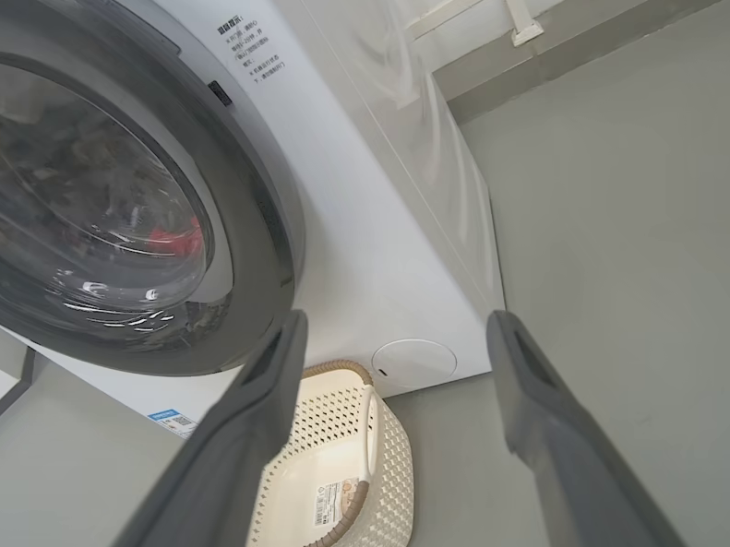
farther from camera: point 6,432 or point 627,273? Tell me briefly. Point 6,432 is further away.
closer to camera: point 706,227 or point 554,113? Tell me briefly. That would be point 706,227.
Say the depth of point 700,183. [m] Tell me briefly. 0.580 meters from the camera.
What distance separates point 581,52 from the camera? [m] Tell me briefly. Somewhere near 0.911 meters.
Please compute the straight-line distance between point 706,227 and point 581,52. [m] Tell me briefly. 0.560 meters
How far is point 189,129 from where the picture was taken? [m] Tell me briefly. It's about 0.322 meters away.
